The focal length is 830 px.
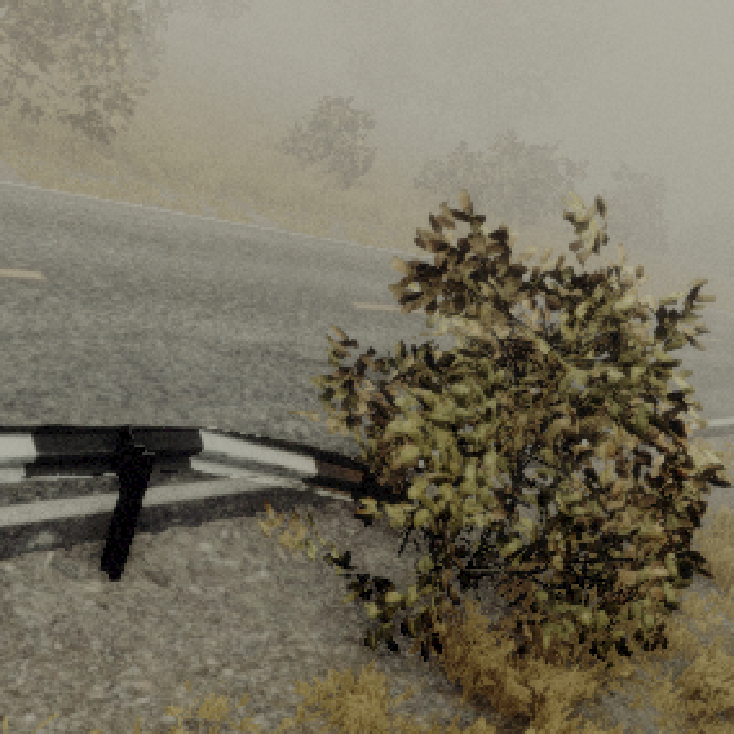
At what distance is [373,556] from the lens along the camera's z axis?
6249mm

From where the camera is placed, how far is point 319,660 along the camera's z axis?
4.92m

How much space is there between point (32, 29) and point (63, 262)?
751 centimetres

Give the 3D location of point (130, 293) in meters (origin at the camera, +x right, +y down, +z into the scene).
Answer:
(-2.27, -0.63, 9.31)

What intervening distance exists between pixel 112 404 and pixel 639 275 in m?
4.12

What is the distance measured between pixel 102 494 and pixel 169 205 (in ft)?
31.9

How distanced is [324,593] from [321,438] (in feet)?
7.04

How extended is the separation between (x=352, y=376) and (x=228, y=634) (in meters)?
1.72

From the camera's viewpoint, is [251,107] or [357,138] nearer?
[357,138]

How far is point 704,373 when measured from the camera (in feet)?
53.7

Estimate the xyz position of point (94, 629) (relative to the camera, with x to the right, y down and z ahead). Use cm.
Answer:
(-146, 146, 472)

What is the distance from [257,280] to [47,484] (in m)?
6.03

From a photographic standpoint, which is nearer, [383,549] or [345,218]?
[383,549]

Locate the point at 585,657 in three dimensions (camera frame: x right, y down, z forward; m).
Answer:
(1.46, 1.96, 5.20)

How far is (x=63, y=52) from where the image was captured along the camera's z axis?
15.6 metres

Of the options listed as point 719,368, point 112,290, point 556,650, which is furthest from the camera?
point 719,368

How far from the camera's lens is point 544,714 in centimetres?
459

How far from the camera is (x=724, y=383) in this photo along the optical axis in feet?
53.3

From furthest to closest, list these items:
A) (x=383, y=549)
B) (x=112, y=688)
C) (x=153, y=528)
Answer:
(x=383, y=549) > (x=153, y=528) > (x=112, y=688)

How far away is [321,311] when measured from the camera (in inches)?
434

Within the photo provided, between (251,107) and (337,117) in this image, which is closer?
(337,117)
